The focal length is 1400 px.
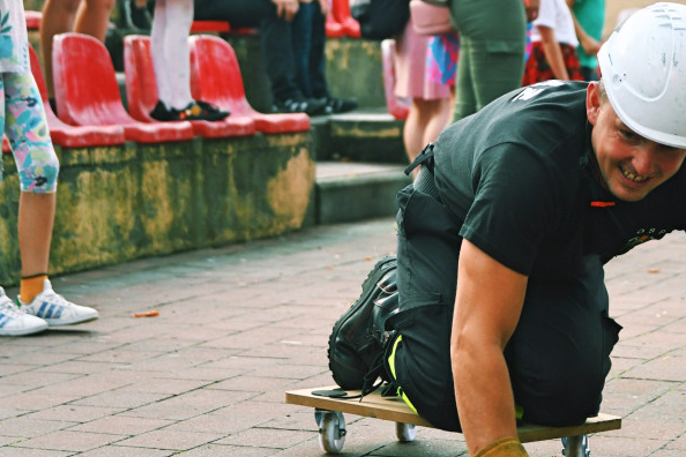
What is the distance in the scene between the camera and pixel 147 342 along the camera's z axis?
523cm

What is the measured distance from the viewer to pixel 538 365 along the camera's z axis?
3.35 m

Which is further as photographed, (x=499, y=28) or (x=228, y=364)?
(x=499, y=28)

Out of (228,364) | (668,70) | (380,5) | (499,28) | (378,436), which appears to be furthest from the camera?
(380,5)

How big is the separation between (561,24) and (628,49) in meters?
6.35

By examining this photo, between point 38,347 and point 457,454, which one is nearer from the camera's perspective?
point 457,454

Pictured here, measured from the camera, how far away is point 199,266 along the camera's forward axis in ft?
23.0

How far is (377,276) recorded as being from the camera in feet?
12.4

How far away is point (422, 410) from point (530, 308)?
361mm

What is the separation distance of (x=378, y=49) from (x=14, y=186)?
205 inches

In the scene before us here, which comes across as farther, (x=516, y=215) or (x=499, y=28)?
(x=499, y=28)

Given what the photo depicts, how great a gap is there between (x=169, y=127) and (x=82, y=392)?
2.94 meters

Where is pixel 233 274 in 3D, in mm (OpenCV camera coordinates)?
(-520, 217, 6760)

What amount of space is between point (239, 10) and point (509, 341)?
5885 millimetres

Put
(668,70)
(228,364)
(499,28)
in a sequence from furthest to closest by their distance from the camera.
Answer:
(499,28), (228,364), (668,70)

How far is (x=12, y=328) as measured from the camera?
5.34 meters

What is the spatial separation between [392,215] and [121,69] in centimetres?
192

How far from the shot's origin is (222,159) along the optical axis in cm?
766

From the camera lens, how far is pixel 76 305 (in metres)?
5.78

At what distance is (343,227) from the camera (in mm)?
8321

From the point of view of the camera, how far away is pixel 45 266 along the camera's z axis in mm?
5500

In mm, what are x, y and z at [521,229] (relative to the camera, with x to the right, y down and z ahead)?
(373, 1, 2923)

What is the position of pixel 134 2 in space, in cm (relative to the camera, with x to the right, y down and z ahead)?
(-137, -148, 925)
